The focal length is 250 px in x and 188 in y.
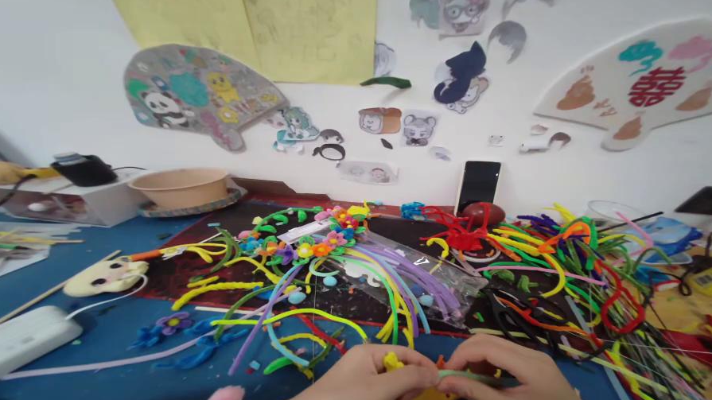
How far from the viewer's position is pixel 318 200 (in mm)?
664

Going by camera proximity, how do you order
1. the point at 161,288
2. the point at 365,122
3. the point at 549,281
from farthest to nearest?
the point at 365,122
the point at 161,288
the point at 549,281

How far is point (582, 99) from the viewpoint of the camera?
413mm

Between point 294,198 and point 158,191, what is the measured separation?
0.260 m

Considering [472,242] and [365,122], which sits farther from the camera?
[365,122]

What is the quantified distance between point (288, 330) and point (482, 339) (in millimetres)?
232

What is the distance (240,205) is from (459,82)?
21.11 inches

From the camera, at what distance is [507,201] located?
21.72 inches

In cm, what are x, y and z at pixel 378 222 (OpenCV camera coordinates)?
(4.9, 6.3, 51.4)

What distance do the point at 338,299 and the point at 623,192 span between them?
671 millimetres

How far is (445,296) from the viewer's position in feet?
1.007

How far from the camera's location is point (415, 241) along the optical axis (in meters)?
0.455

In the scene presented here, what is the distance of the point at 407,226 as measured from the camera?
49.6cm

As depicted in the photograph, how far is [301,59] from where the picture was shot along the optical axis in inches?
18.66

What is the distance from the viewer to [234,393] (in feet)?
0.555

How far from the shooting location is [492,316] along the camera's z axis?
0.287 meters

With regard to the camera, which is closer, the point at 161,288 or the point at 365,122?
the point at 161,288

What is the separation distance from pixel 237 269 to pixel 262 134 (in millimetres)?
371

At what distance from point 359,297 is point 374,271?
5.7 cm

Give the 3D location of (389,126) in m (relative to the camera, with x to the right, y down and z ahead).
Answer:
(0.069, -0.188, 0.514)

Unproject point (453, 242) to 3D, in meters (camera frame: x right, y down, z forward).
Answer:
(0.171, 0.099, 0.417)

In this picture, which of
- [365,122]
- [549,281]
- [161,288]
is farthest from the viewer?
[365,122]
